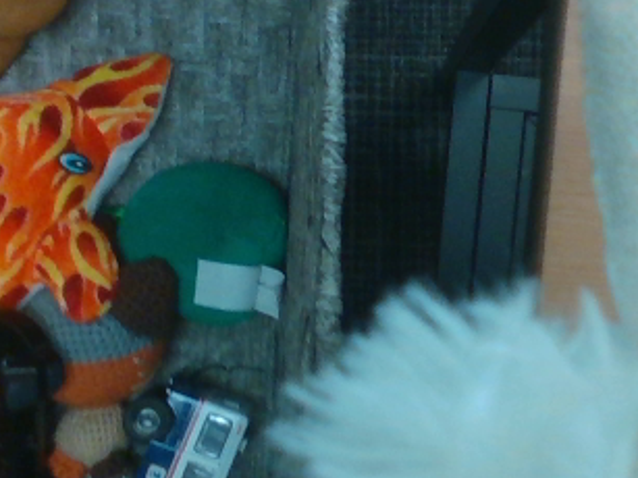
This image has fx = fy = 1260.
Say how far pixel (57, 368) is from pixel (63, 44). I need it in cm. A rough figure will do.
19 cm
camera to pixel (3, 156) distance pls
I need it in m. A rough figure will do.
0.66 m
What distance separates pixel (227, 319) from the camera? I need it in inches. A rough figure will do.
27 in
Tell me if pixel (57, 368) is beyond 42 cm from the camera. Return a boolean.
true
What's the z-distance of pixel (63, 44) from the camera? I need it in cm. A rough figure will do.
74 cm
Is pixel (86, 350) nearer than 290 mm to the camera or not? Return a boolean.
false
